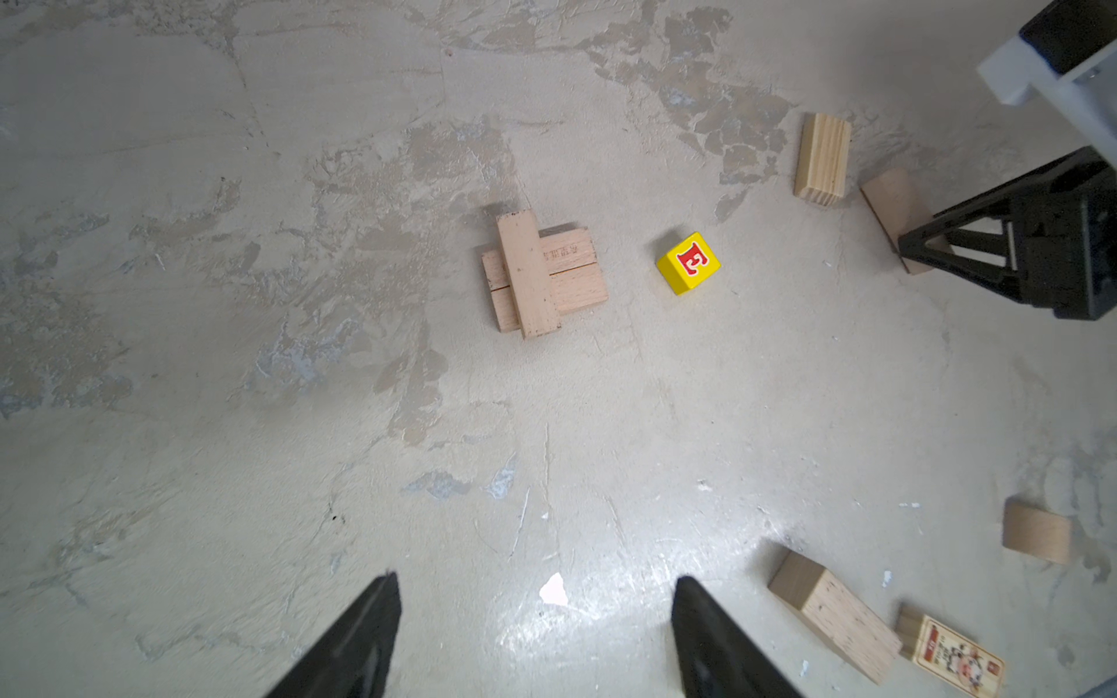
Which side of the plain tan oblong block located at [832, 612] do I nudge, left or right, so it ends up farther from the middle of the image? Left
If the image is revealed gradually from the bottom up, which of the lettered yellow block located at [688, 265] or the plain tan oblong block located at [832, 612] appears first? The plain tan oblong block
